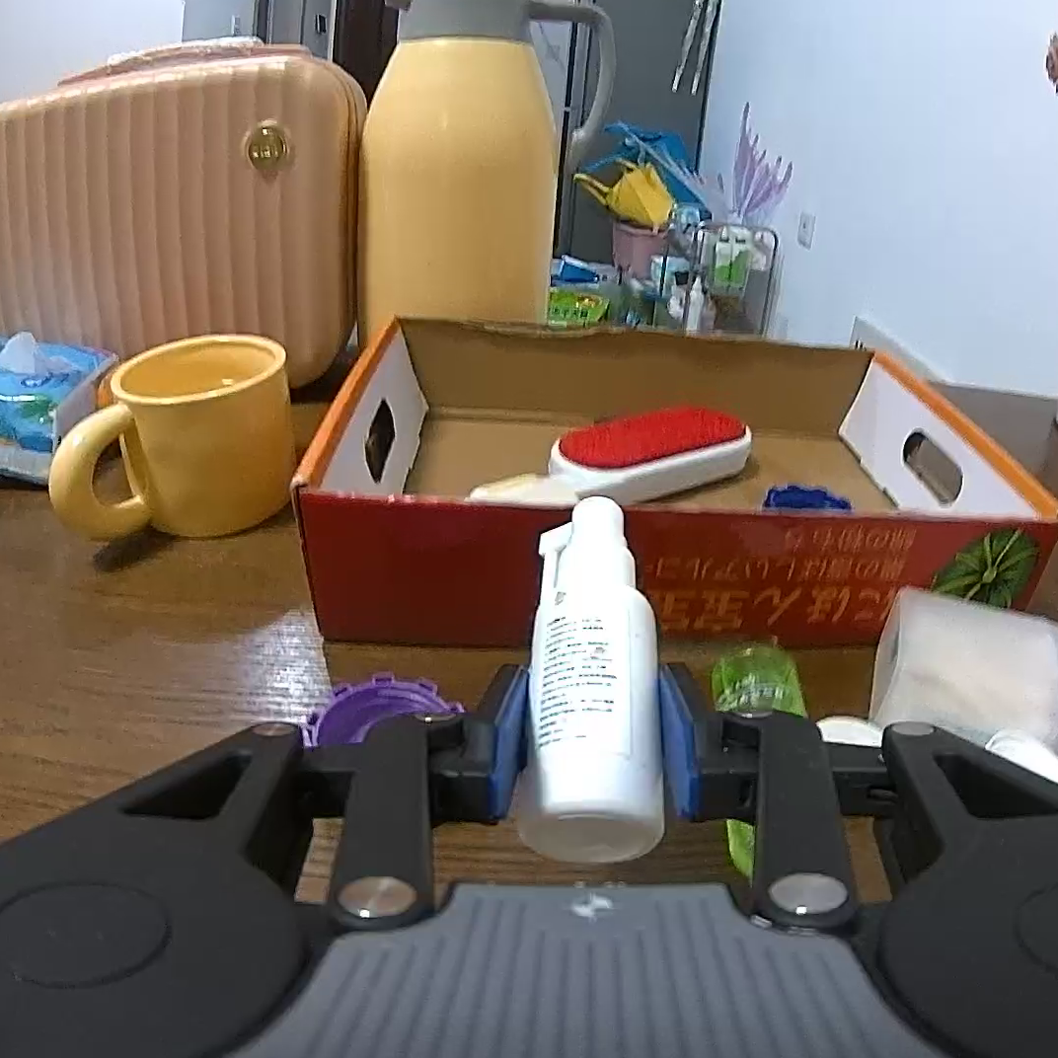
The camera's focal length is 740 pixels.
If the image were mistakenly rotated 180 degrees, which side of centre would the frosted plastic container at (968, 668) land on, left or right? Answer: Left
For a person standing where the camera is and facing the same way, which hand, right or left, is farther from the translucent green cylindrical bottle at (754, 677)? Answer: Left
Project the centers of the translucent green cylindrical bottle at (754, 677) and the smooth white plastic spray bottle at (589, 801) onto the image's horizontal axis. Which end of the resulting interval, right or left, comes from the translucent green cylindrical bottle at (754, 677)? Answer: Right
